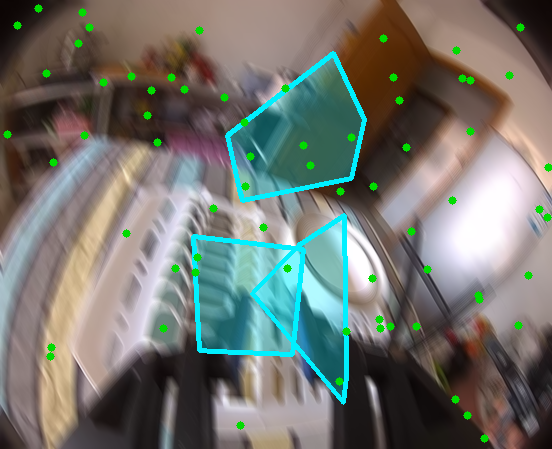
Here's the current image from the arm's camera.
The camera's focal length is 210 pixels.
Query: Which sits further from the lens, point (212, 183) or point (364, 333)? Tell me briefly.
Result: My answer is point (212, 183).
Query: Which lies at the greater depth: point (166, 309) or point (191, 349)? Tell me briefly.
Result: Point (166, 309), I'd say.
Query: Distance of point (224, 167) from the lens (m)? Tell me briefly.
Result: Roughly 0.400 m.
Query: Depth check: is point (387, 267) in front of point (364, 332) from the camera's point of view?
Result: nope
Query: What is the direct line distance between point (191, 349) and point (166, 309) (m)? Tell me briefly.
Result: Best guess: 0.124 m.
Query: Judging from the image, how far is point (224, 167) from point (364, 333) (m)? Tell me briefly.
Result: That's roughly 0.391 m.
